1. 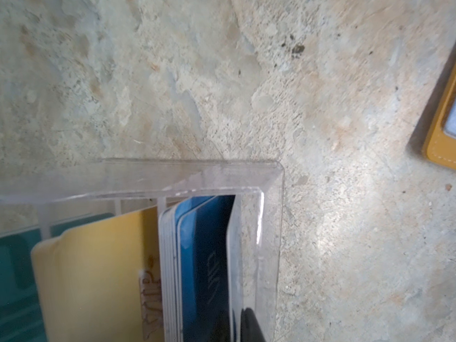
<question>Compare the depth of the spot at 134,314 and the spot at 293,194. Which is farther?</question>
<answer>The spot at 293,194 is further away.</answer>
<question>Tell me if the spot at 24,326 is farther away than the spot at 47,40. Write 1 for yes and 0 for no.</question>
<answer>0</answer>
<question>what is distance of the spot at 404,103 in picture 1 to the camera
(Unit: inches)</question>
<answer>Approximately 4.7 inches.</answer>
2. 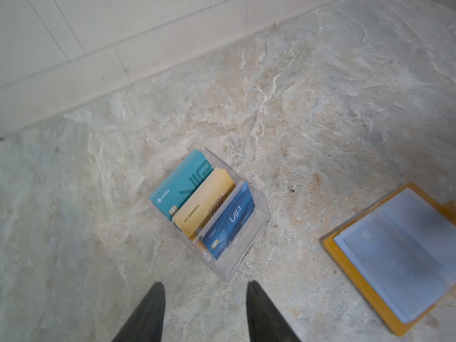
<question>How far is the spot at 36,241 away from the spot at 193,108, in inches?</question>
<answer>The distance is about 13.7 inches.</answer>
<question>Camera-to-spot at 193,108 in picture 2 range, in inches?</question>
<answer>Roughly 15.8 inches from the viewpoint.</answer>
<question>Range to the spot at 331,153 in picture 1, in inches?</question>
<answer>Maybe 4.9 inches.</answer>
